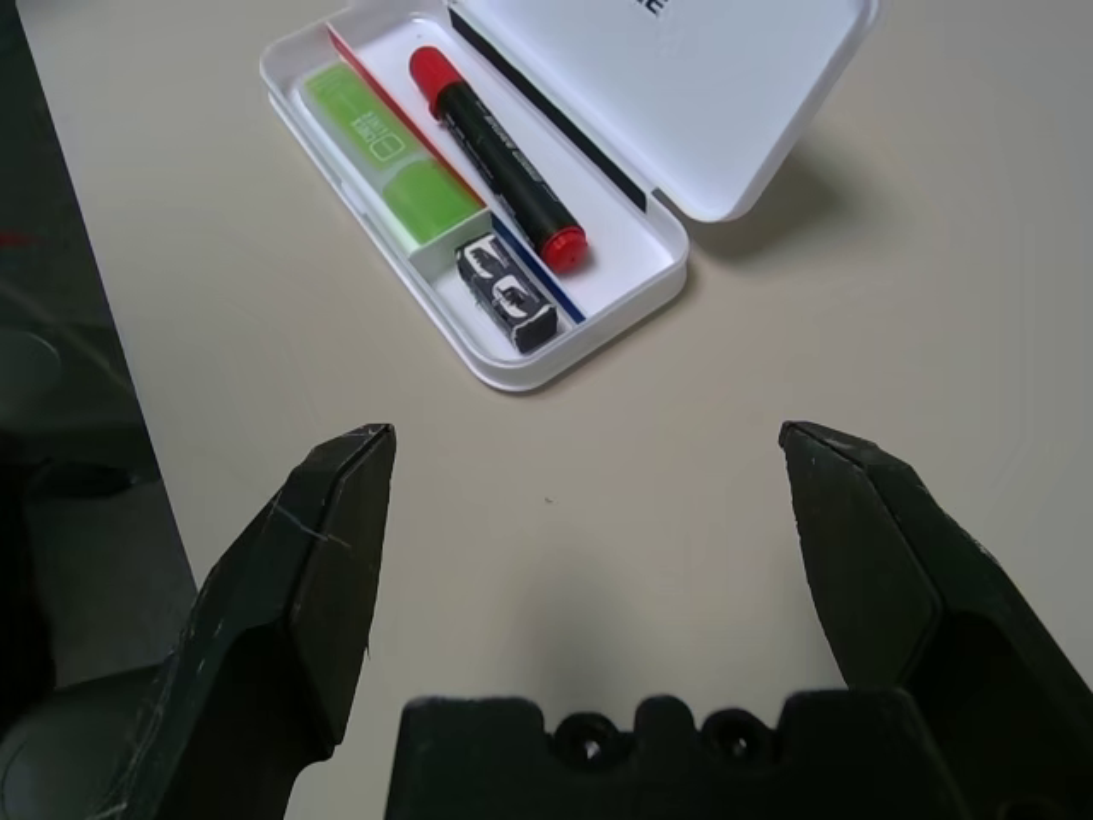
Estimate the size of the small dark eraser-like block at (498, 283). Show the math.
True span ~ 4.4 cm
Opposite edges: (467, 244), (546, 341)
Span in pixels = sqrt((546 - 467)**2 + (341 - 244)**2) = 125 px
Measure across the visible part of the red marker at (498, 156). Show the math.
True span ~ 1.6 cm
Opposite edges: (480, 171), (514, 145)
Span in pixels = sqrt((514 - 480)**2 + (171 - 145)**2) = 43 px
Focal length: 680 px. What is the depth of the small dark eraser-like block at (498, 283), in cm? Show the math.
Distance from the camera = focal length * true span / span in pixels = 680 * 4.4 / 125 = 23.9 cm
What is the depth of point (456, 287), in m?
0.239
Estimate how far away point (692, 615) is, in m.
0.189
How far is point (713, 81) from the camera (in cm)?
21.6
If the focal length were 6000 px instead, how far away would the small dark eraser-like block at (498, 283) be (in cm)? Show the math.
Distance from the camera = focal length * true span / span in pixels = 6000 * 4.4 / 125 = 211.2 cm
